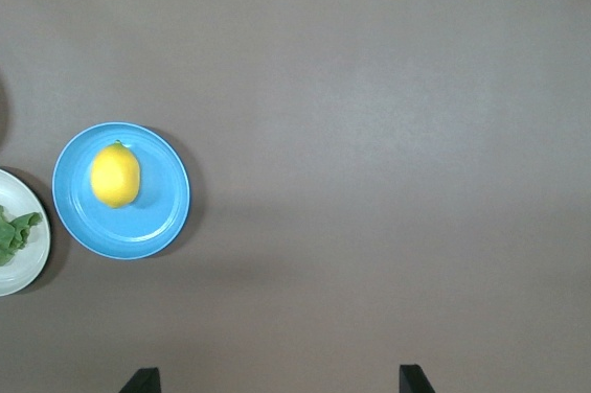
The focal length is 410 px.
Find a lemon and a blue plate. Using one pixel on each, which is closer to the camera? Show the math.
Lemon: at (115, 176), depth ≈ 52.9 cm
Blue plate: at (155, 227), depth ≈ 59.6 cm
Compare the depths: 52.9 < 59.6
Answer: lemon
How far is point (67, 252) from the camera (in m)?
0.618
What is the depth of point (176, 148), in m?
0.591
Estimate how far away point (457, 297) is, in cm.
62.0
